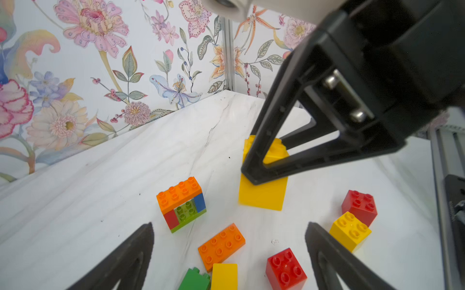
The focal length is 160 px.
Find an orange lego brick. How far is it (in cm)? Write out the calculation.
Location: (215, 251)
Endpoints: (202, 260), (240, 233)
Size in pixels = √((240 − 202)² + (260 − 233)²) = 47 px
Actual size ≈ 6.2 cm
Depth = focal length × actual size ÷ size in pixels = 160 × 6.2 ÷ 47 = 21.1 cm
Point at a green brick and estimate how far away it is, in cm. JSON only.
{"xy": [186, 213], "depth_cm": 26.3}
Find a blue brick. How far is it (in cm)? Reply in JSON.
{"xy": [199, 201], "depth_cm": 26.7}
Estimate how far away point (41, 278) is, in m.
0.22
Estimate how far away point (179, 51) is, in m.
0.62
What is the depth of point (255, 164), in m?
0.10
